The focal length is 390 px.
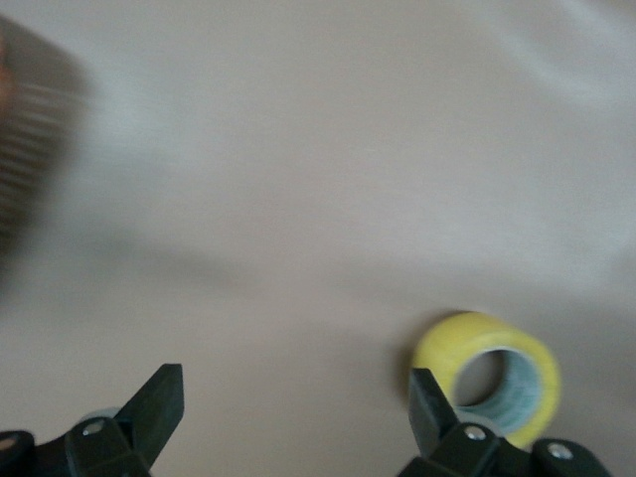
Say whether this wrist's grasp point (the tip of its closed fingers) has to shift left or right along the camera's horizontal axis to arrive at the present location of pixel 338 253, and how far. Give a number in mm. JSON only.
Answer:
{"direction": "right", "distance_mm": 25}

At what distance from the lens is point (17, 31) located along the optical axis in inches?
11.65

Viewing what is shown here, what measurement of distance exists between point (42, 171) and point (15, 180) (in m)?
0.022

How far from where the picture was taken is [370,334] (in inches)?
13.74

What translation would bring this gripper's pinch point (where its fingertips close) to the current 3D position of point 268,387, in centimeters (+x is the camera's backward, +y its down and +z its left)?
(-18.2, 6.8, 3.7)

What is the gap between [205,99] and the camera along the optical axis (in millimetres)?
315

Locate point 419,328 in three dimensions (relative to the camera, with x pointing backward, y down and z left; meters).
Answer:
(-0.353, 0.079, -0.090)

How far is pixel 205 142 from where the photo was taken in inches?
12.56

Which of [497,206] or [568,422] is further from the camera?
[568,422]

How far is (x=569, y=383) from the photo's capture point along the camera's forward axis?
0.372 meters

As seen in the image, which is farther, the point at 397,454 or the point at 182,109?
the point at 397,454

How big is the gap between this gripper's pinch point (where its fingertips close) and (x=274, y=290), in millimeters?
177

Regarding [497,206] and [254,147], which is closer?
[254,147]

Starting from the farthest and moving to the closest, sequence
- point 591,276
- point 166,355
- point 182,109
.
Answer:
point 591,276, point 166,355, point 182,109

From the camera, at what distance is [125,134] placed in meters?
0.312

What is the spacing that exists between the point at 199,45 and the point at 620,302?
44.7 centimetres

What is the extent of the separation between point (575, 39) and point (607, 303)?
0.244m

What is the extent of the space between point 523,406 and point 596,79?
301mm

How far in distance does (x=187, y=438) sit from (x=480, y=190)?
34.5 centimetres

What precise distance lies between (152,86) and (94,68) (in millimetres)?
46

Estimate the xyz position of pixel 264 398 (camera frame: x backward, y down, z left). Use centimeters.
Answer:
(-34.7, 14.1, 5.1)

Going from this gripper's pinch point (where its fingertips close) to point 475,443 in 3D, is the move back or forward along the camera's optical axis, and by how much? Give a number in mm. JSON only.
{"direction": "back", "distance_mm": 64}

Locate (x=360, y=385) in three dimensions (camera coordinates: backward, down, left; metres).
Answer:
(-0.353, 0.131, -0.036)

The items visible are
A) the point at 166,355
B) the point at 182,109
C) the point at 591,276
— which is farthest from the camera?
the point at 591,276

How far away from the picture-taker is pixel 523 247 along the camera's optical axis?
0.352 meters

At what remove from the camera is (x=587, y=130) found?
13.59 inches

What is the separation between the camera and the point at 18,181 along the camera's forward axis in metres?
0.308
